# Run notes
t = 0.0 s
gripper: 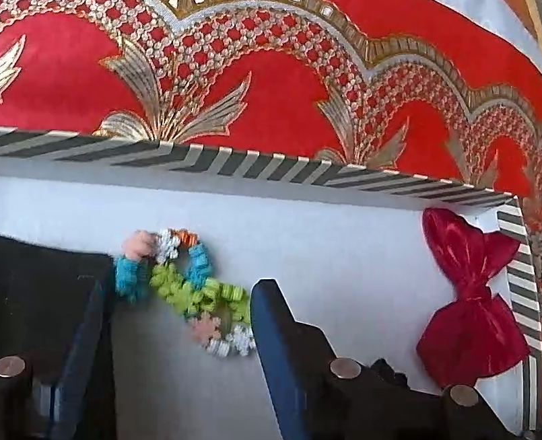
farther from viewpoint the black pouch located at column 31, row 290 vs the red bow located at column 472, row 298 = the red bow
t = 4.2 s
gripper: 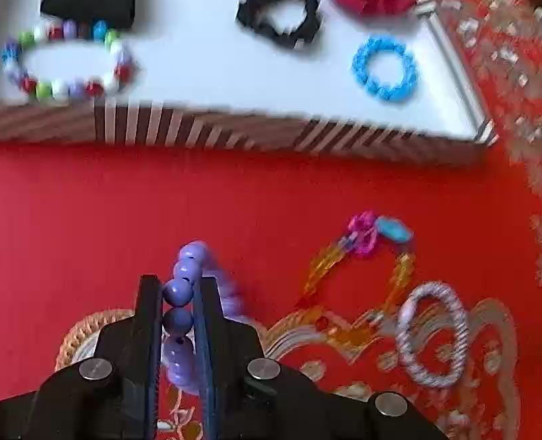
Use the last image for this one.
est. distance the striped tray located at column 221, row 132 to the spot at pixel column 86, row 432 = 6.3 inches
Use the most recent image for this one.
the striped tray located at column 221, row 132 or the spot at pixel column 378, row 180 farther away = the spot at pixel column 378, row 180
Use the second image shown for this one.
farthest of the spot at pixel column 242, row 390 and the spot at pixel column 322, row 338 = the spot at pixel column 322, row 338
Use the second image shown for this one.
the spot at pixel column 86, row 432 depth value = 2.6 inches
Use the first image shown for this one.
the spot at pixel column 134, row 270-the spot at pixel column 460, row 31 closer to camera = the spot at pixel column 134, row 270
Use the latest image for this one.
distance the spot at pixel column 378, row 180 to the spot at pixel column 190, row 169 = 4.6 inches
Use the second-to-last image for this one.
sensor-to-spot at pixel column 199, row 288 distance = 6.1 inches
